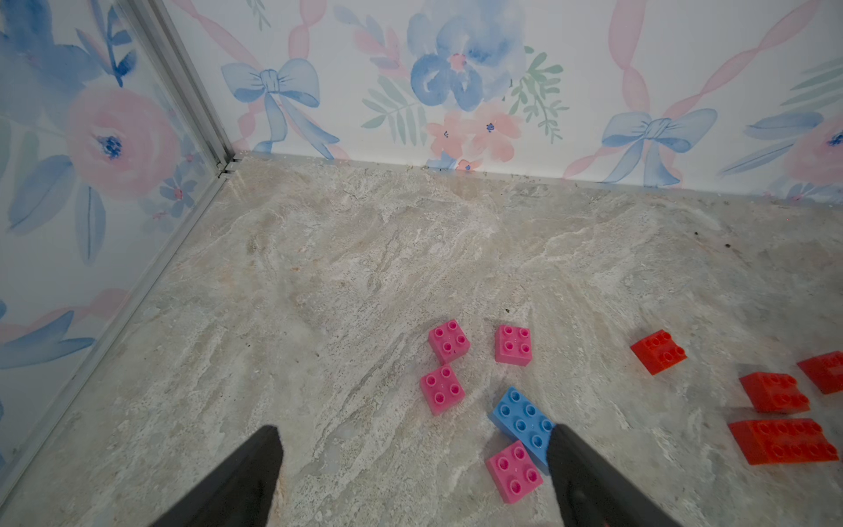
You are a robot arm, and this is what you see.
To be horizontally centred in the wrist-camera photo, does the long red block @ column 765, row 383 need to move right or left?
left
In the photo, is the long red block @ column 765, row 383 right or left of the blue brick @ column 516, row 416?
right
